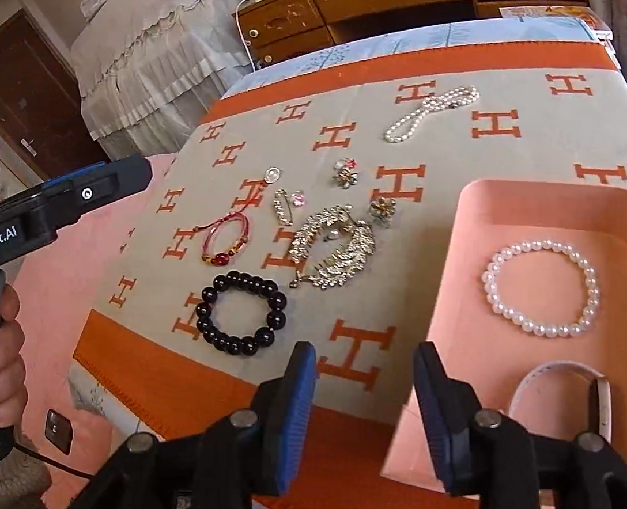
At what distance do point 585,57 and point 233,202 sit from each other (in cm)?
45.5

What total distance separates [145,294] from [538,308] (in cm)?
39.8

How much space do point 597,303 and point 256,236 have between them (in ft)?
0.957

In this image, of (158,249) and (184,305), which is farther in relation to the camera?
(158,249)

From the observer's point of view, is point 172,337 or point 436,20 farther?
point 436,20

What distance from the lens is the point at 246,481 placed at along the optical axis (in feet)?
0.201

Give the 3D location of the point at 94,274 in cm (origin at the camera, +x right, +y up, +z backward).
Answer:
(-59.2, -5.1, -81.4)

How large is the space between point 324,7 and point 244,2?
377 mm

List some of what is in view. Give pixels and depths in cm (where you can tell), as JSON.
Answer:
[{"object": "red cord bracelet", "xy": [225, 240]}, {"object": "black bead bracelet", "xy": [240, 312]}, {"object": "white pearl bracelet", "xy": [540, 288]}, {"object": "pearl necklace", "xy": [429, 110]}, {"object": "pale watch", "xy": [563, 384], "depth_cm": 14.5}]

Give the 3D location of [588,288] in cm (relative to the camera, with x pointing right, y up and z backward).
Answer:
(16.4, -2.0, -16.5)

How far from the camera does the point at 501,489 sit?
0.165 feet

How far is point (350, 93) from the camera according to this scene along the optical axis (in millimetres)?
421

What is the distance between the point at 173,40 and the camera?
1.195 meters

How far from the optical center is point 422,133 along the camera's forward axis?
31.4cm

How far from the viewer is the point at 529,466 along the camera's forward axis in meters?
0.054

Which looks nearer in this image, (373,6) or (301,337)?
(301,337)

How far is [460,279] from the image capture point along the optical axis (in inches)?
7.89

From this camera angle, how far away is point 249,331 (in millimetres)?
279
